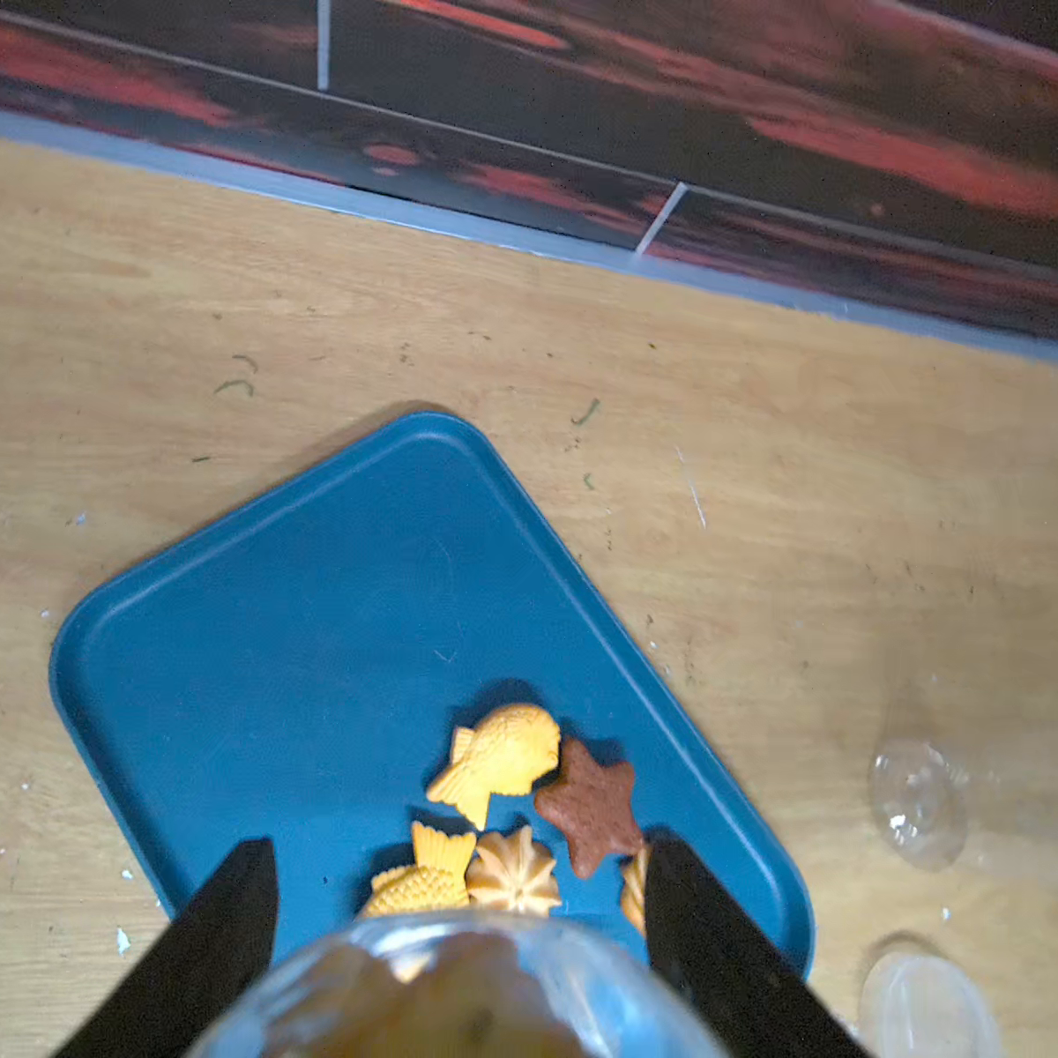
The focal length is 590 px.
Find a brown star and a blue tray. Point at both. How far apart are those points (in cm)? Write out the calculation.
Brown star: at (584, 802), depth ~ 25.6 cm
Blue tray: at (267, 677), depth ~ 25.9 cm
Gap across the image ~ 14.6 cm
Depth gap = 25.9 - 25.6 = 0.3 cm
Total distance = sqrt(gap across the image**2 + depth gap**2) = sqrt(14.6**2 + 0.3**2) = 14.6 cm
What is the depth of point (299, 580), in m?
0.28
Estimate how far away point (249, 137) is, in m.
0.35
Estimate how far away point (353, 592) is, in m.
0.28
